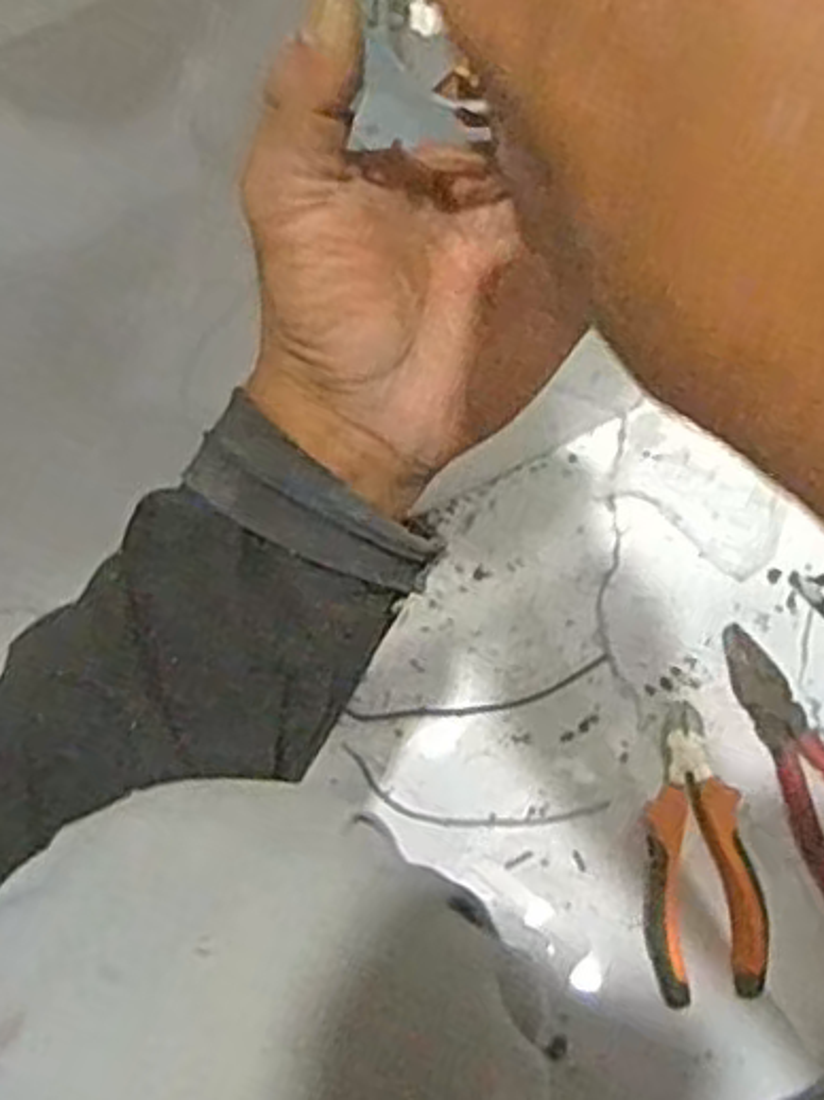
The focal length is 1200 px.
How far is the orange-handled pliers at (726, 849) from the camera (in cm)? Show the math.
Edges: (695, 710), (736, 994)
Real size parallel to the image plane ≈ 15.3 cm
Size in the image = √((736 − 695)² + (994 − 710)²) = 287 px
Depth = focal length × real size / size in the image = 1200 × 15.3 / 287 = 64.0 cm
